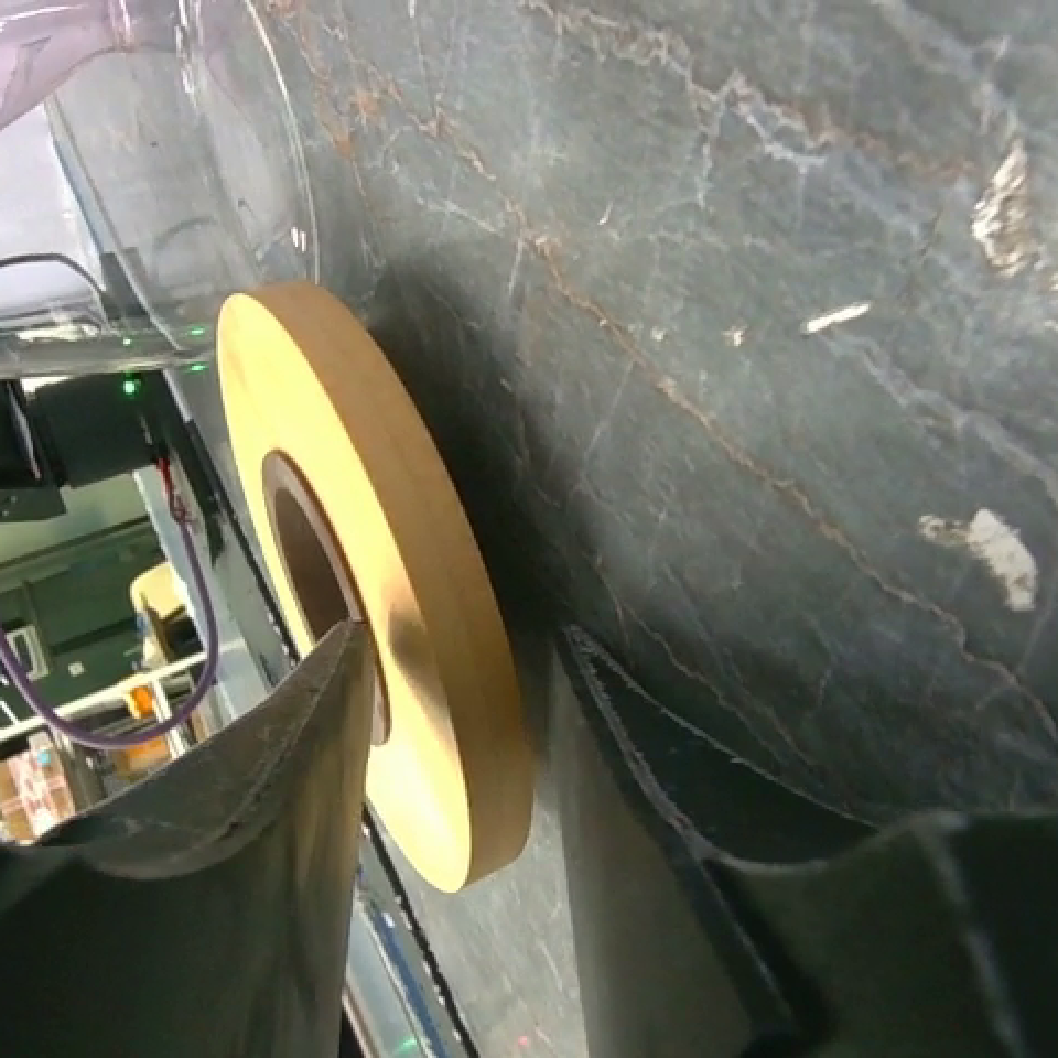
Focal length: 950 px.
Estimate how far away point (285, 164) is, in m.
0.202
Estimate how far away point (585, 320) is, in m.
0.116
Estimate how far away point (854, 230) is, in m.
0.075
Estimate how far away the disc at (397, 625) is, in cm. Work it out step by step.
Real size: about 10.2 cm
Edge pixels: (270, 287), (489, 871)
Size in the image = sqrt((489 - 270)^2 + (871 - 287)^2) = 624 px
Depth = focal length * real size / size in the image = 950 * 10.2 / 624 = 15.5 cm
